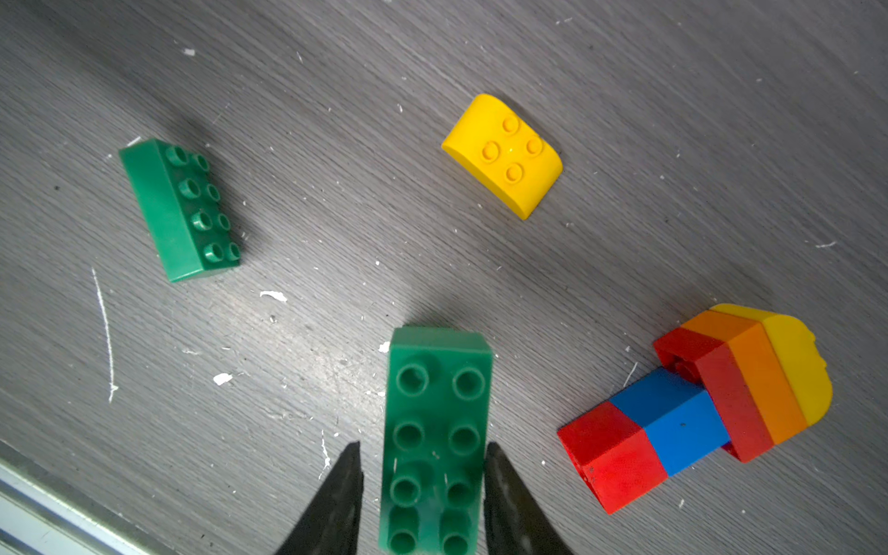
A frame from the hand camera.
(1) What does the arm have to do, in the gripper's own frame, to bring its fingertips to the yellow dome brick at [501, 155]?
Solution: Right: 3.6 cm; up: 7.0 cm; forward: 10.8 cm.
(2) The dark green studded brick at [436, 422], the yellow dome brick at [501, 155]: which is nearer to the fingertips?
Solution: The dark green studded brick.
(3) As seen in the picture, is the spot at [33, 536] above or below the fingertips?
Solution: Below.
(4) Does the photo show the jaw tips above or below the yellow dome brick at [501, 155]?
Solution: Below.
